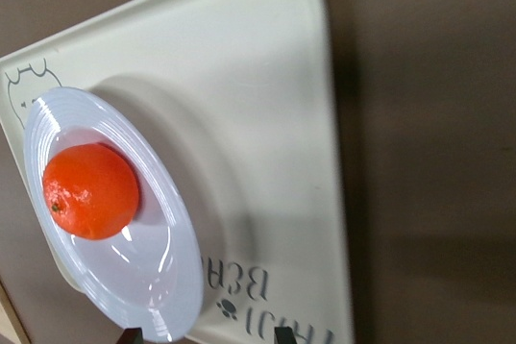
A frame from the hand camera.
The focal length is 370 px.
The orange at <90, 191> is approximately seven centimetres in width.
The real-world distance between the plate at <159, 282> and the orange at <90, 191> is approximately eleven centimetres.
